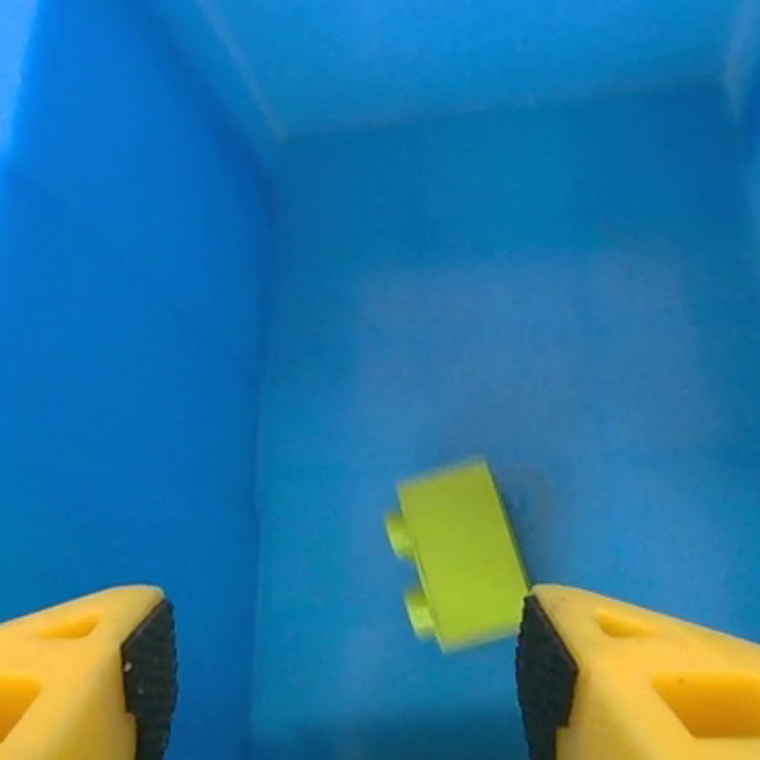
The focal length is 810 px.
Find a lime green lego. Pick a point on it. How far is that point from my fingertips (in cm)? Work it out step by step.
Where the fingertips would meet: pixel (346, 621), depth ≈ 9.3 cm
Lime green lego: pixel (450, 522), depth ≈ 15.7 cm
Forward = object depth − fingertip depth = 15.7 − 9.3 = 6.4 cm
Right of the fingertips ≈ 2.1 cm
Down from the fingertips ≈ 0.5 cm
Distance = √(forward² + right² + down²) = √(6.4² + 2.1² + 0.5²) = 6.8 cm
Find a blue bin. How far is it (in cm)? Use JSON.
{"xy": [163, 194], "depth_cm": 16.5}
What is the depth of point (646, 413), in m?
0.187
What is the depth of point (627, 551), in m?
0.177
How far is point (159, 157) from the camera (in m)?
0.164
